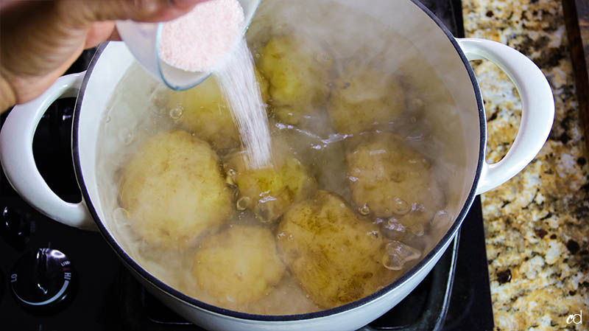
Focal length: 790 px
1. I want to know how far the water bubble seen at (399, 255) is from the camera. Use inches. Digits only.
20.7
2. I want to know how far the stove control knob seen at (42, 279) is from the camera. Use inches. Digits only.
20.9
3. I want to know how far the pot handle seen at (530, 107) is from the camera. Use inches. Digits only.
18.9
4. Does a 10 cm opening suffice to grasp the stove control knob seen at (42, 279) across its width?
yes
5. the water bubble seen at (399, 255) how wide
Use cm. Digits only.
2.5
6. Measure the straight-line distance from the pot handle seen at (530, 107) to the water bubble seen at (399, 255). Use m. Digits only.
0.128
